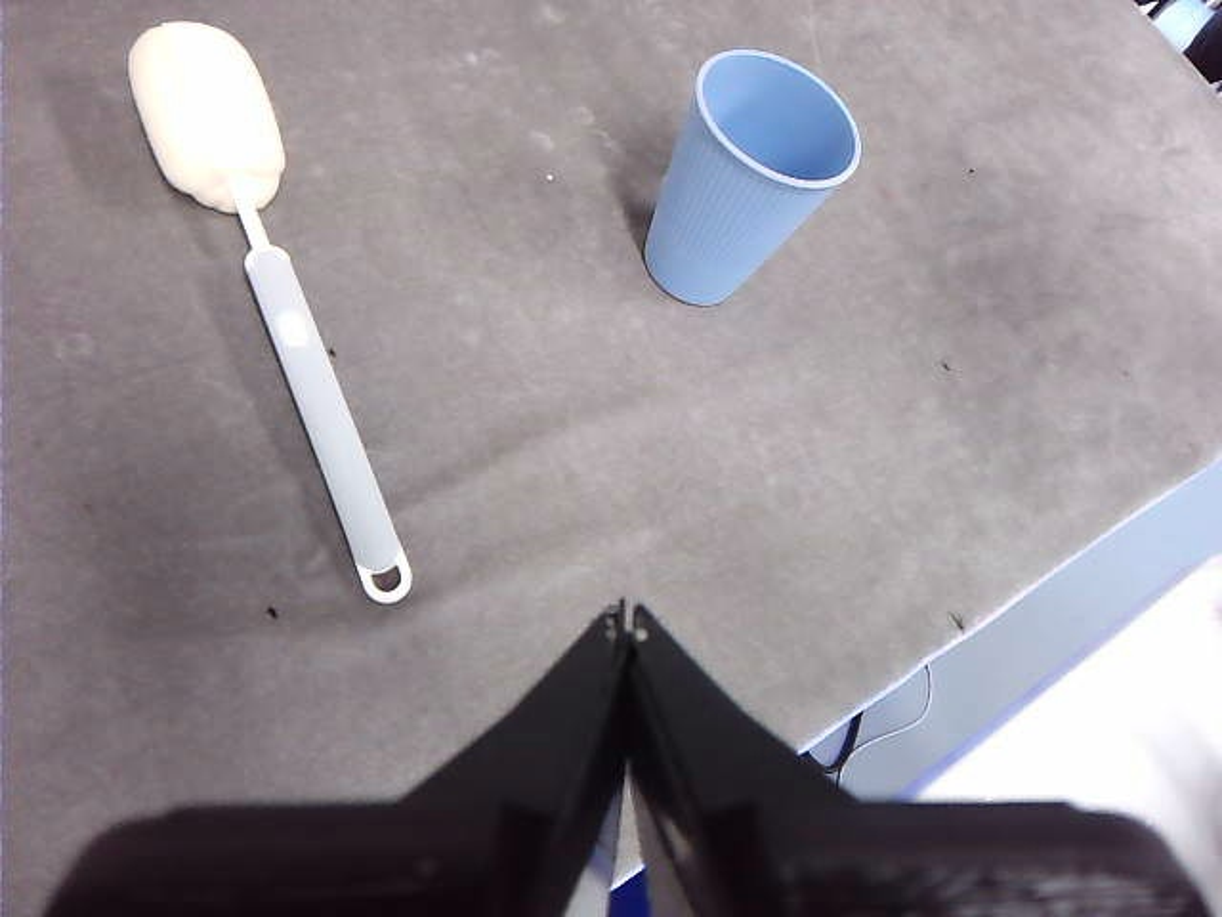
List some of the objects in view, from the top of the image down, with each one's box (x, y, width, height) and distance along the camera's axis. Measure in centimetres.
- white spatula: [128, 21, 284, 583]; 37.6 cm
- blue plastic cup: [645, 50, 216, 256]; 42.4 cm

